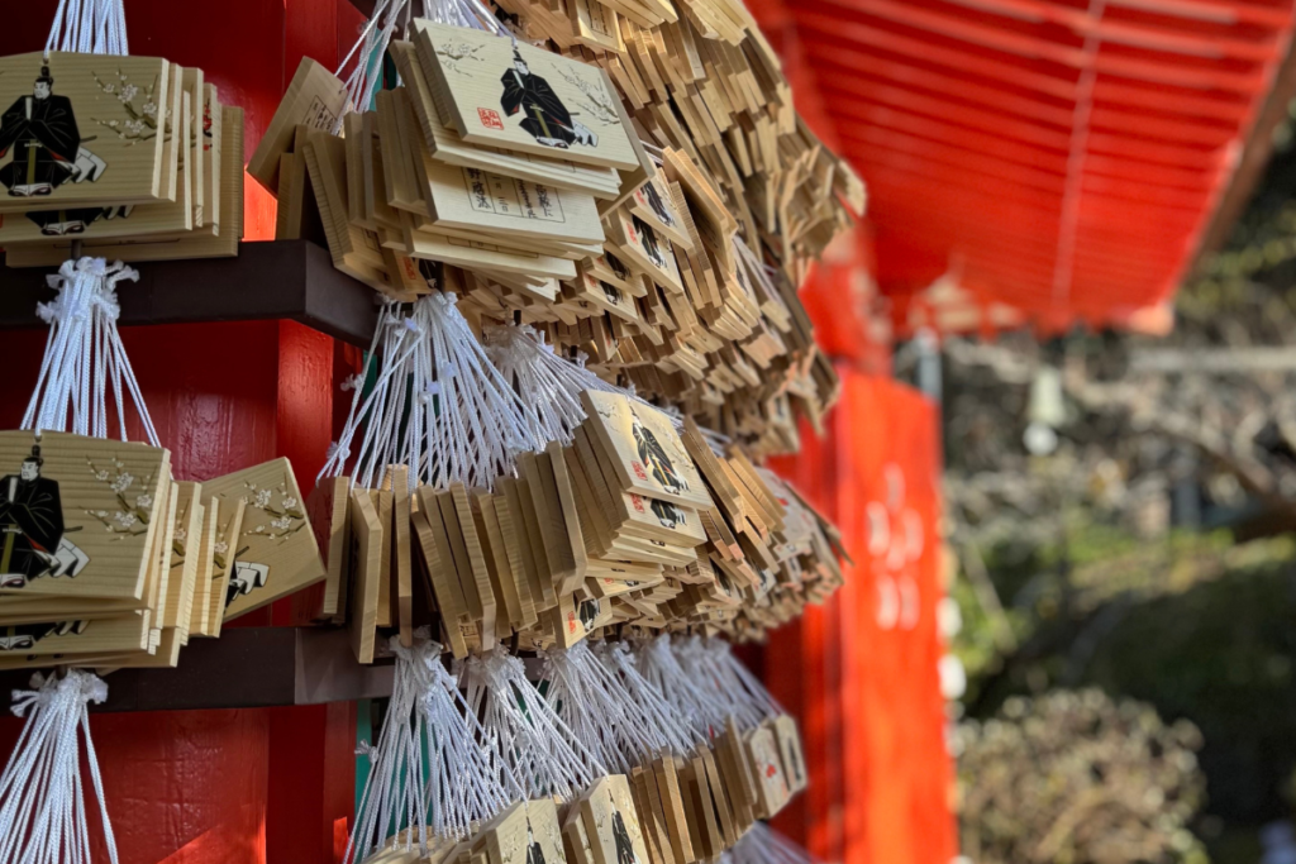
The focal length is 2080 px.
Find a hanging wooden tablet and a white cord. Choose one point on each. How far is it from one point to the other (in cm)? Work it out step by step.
Hanging wooden tablet: at (523, 98), depth ≈ 118.7 cm
White cord: at (86, 356), depth ≈ 119.6 cm
Difference in the image plane ≈ 29.1 cm
Depth difference = 119.6 - 118.7 = 0.9 cm
Distance = √(difference in the image plane² + depth difference²) = √(29.1² + 0.9²) = 29.1 cm
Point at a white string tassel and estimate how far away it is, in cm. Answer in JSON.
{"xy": [432, 406], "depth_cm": 133.1}
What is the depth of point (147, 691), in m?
1.177
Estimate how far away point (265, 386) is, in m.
1.355
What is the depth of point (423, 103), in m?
1.163
